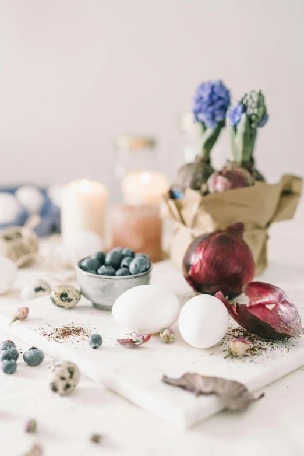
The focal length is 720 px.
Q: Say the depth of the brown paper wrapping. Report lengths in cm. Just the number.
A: 79.5
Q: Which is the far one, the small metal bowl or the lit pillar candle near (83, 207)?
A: lit pillar candle
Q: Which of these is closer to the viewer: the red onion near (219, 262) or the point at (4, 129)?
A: red onion near (219, 262)
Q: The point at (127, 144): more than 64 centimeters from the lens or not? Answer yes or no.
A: yes
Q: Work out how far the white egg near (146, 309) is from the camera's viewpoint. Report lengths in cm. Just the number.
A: 63.7
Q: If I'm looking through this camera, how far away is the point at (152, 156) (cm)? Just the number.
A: 106.8
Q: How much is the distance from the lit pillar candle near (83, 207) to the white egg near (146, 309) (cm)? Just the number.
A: 31.9
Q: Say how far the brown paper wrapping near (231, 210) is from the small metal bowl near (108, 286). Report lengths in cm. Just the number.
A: 18.0
